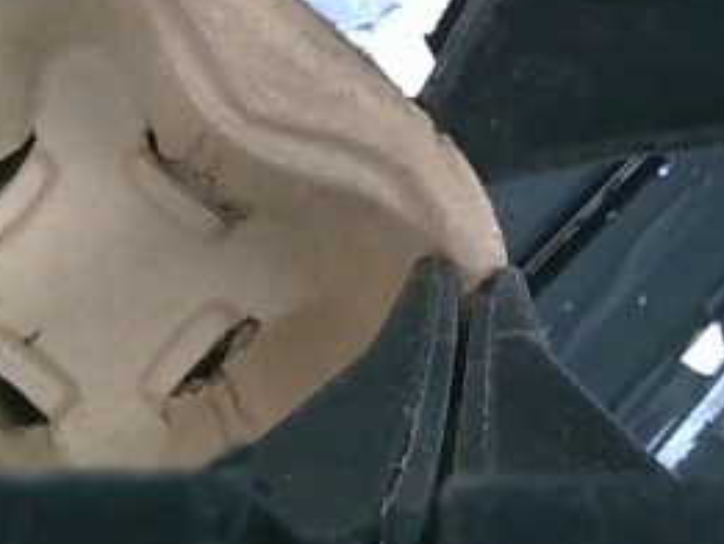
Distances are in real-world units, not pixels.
- Any idea how far the spot at pixel (661,370) is from the spot at pixel (262,240)?
- The distance is about 173 mm.
- Tell which is farther away: the spot at pixel (492,120) or the spot at pixel (514,448).
- That would be the spot at pixel (492,120).
- In this picture, how far from the camera is the spot at pixel (647,431)?
- The camera is 305 mm from the spot at pixel (647,431).
- depth from camera for the spot at pixel (262,240)
- It's 168 mm away.
- How far would I have to move to get from the spot at pixel (492,120) to the spot at pixel (276,190) in a straight line?
- I'd say 33 mm.
